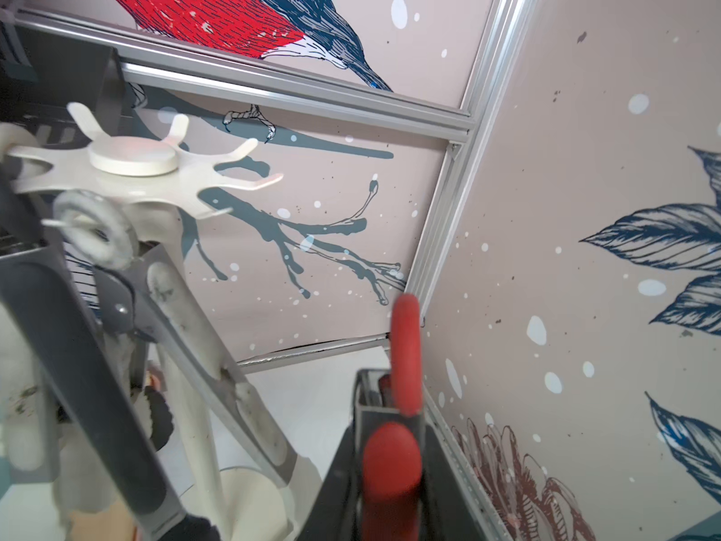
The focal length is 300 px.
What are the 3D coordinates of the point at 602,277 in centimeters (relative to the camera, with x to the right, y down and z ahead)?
(25.8, 0.7, 30.3)

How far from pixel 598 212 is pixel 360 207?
328 millimetres

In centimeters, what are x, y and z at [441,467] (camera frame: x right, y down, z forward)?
(1.9, 4.2, 6.9)

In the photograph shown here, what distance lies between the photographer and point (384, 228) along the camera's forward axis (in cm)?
55.1

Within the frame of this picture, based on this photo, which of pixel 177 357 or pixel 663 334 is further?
pixel 663 334

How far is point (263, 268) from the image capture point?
0.513 meters

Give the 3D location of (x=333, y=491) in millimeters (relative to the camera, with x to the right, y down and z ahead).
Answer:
(-6, 44, 66)

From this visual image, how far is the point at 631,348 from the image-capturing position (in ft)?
0.928

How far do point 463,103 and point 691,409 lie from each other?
1.352ft

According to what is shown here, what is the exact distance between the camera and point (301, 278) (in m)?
0.553

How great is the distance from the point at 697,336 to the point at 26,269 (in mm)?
420

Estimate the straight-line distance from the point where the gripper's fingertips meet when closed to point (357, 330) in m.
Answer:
0.568

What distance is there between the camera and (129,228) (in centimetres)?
9.8

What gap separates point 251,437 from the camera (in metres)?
0.153

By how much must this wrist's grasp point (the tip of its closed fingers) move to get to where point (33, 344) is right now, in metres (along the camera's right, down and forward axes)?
(-0.117, -0.027, 0.016)

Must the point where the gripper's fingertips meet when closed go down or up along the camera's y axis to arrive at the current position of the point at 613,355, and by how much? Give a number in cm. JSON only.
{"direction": "down", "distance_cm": 3.4}

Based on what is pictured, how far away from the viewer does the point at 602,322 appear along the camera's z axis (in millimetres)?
305

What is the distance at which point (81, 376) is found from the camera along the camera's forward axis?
4.75 inches

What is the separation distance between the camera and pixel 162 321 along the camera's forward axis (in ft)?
0.382

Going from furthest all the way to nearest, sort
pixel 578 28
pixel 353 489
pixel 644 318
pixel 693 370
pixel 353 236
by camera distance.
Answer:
pixel 353 236
pixel 578 28
pixel 644 318
pixel 693 370
pixel 353 489

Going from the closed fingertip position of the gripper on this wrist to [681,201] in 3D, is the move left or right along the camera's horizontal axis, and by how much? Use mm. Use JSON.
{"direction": "right", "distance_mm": 270}

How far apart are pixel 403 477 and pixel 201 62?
337mm

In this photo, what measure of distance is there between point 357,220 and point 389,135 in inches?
5.50

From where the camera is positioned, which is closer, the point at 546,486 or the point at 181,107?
the point at 181,107

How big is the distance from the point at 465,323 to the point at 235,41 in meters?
0.470

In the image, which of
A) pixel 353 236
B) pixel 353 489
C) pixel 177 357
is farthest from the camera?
pixel 353 236
